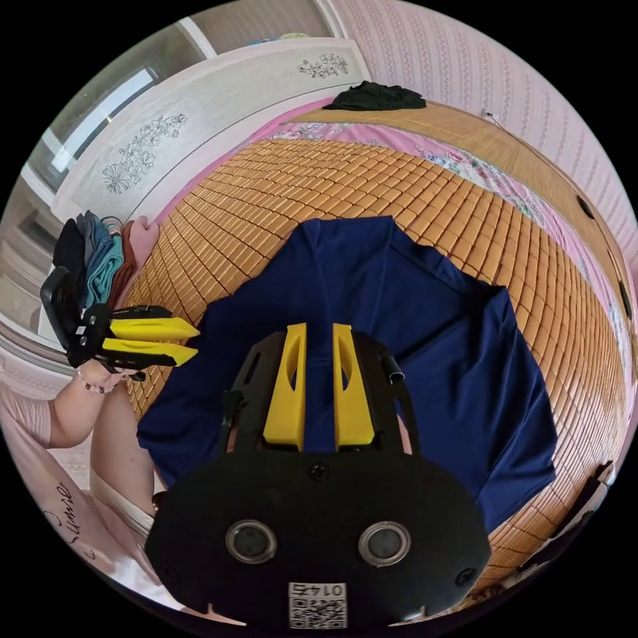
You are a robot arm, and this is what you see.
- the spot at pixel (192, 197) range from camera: 0.52 meters
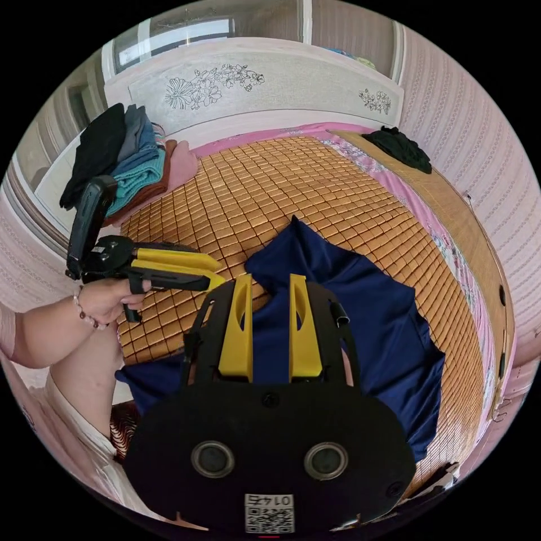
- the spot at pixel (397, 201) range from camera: 0.44 meters
